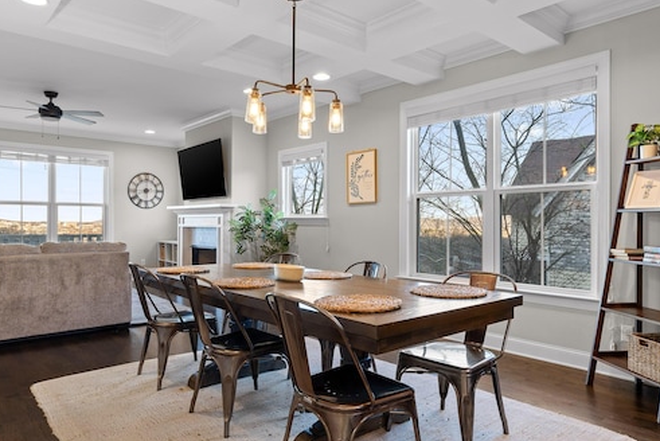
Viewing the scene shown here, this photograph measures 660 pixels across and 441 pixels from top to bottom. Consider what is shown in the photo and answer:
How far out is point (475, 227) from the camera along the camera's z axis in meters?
4.27

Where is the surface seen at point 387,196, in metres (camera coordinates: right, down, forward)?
(0.59, -0.24, 4.88)

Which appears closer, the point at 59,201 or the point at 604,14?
the point at 604,14

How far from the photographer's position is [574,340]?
3.59 metres

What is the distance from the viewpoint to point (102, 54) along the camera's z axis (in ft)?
13.8

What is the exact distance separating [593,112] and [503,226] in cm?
111

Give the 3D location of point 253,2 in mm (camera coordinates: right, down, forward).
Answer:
(-487, -1380, 2917)

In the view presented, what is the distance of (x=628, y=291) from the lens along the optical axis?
11.1ft

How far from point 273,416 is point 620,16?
3.52m

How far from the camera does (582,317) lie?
3.55 meters

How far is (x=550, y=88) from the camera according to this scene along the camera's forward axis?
3729 millimetres

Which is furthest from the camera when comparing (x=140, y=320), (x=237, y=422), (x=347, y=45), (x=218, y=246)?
(x=218, y=246)

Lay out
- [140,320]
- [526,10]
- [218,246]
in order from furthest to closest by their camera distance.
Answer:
[218,246] → [140,320] → [526,10]

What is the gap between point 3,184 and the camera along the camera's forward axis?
691cm

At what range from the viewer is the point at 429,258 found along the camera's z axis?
461 centimetres

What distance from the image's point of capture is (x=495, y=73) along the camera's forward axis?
4.04 metres

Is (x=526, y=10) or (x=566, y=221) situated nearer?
(x=526, y=10)

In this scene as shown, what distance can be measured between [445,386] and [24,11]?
358 centimetres

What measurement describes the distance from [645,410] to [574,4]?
2.66 metres

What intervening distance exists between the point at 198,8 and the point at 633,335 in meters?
3.46

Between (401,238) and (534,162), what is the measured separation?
1.42 metres

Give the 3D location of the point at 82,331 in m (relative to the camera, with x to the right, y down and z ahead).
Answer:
(-2.37, 1.06, 4.37)
